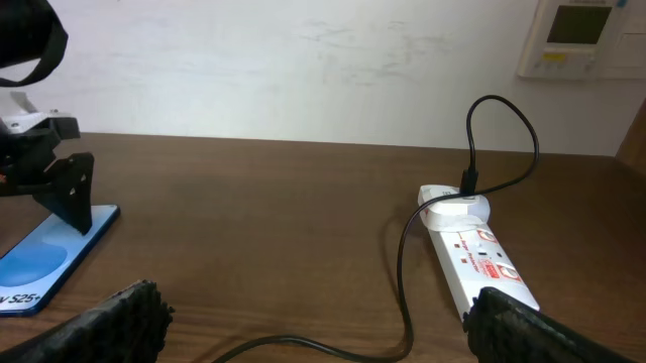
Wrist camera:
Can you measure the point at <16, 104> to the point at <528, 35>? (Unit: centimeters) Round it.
70 cm
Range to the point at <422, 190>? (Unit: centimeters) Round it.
44 cm
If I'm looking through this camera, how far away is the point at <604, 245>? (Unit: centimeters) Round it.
39 cm
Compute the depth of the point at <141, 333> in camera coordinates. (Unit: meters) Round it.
0.08 m
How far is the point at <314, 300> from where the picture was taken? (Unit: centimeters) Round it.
30 cm
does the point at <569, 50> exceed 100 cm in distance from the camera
no
